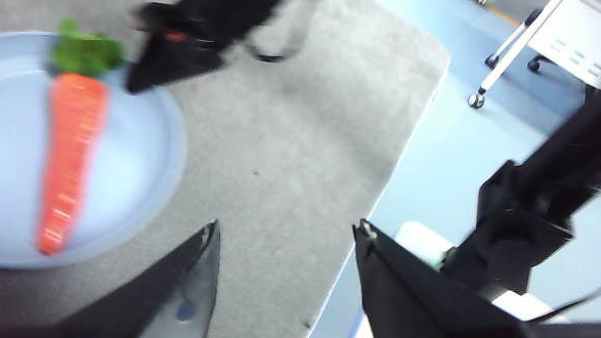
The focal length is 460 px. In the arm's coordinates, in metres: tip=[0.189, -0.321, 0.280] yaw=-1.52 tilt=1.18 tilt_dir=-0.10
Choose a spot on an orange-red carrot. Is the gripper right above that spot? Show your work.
Orange-red carrot: pixel (70, 152)
Going straight down, the gripper lands: below the image
Error right in the image ≈ -0.118 m
Error up in the image ≈ 0.201 m
Image right, in the arm's axes = (cos(yaw), sin(yaw)) = (cos(-1.52), sin(-1.52)) = (0.051, -0.999)
Image up, in the arm's axes = (-sin(yaw), cos(yaw)) = (0.999, 0.051)
Move = error right · image right + error up · image up = -0.118 · (0.051, -0.999) + 0.201 · (0.999, 0.051) = (0.195, 0.128) m
Goal = tip + move = (0.189, -0.321) + (0.195, 0.128) = (0.384, -0.193) m
Length of the move = √(0.195² + 0.128²) = 0.233 m
Lined up (within 0.02 m)? 0.233 ≥ 0.02, so no
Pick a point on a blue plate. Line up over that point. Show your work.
Blue plate: pixel (154, 140)
Going straight down, the gripper lands: below the image
Error right in the image ≈ -0.056 m
Error up in the image ≈ 0.246 m
Image right, in the arm's axes = (cos(yaw), sin(yaw)) = (cos(-1.52), sin(-1.52)) = (0.051, -0.999)
Image up, in the arm's axes = (-sin(yaw), cos(yaw)) = (0.999, 0.051)
Move = error right · image right + error up · image up = -0.056 · (0.051, -0.999) + 0.246 · (0.999, 0.051) = (0.243, 0.068) m
Goal = tip + move = (0.189, -0.321) + (0.243, 0.068) = (0.432, -0.253) m
Length of the move = √(0.243² + 0.068²) = 0.252 m
Lined up already (within 0.02 m)? 0.252 ≥ 0.02, so no
